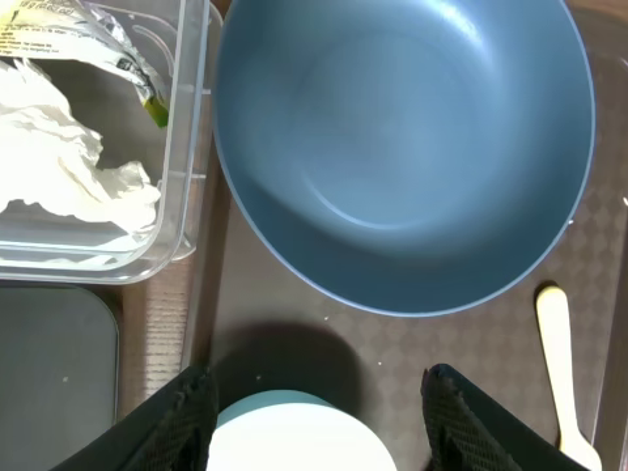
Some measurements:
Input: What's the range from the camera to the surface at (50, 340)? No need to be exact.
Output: 22 centimetres
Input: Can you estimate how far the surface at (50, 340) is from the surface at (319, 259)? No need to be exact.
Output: 15 centimetres
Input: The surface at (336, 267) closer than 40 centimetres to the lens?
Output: yes
